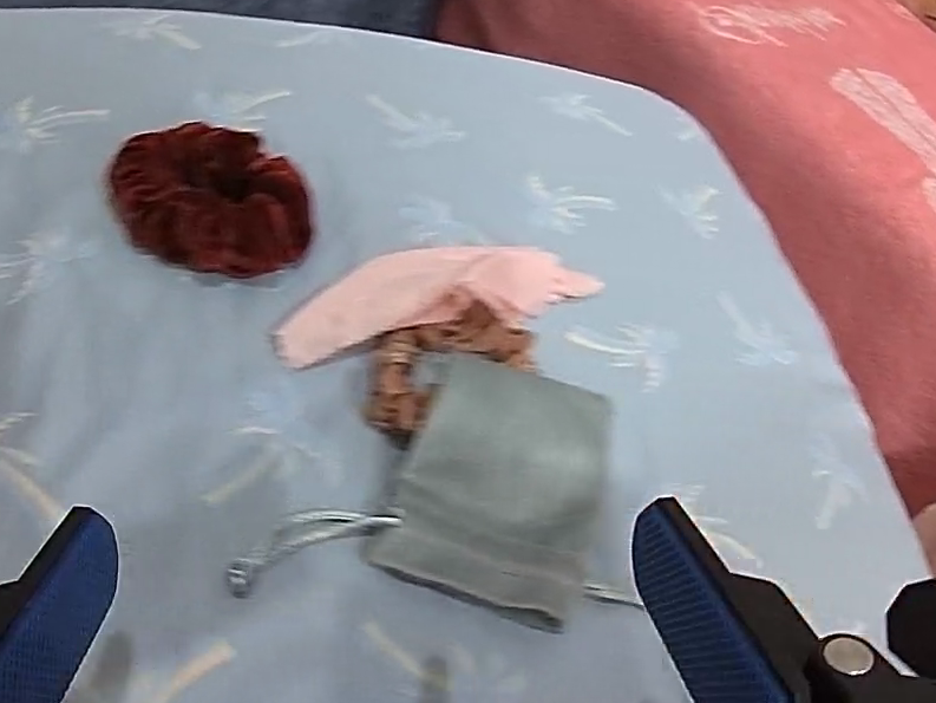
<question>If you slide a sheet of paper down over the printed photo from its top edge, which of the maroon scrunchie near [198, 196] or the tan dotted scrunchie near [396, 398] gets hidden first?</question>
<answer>The maroon scrunchie</answer>
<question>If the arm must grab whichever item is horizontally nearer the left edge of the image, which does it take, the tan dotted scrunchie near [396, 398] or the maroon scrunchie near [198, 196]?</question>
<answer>The maroon scrunchie</answer>
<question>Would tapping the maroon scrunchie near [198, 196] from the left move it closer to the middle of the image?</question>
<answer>Yes</answer>
